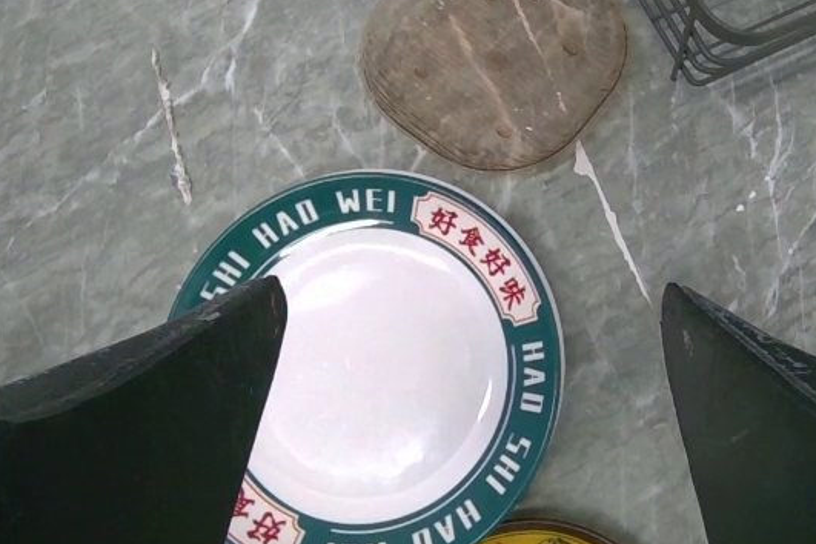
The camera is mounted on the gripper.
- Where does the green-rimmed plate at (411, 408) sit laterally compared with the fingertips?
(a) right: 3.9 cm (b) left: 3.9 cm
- b
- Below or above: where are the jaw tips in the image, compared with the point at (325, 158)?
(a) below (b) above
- a
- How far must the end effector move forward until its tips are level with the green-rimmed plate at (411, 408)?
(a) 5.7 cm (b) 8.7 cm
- a
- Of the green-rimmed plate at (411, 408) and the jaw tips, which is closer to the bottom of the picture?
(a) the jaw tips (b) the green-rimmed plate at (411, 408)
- b
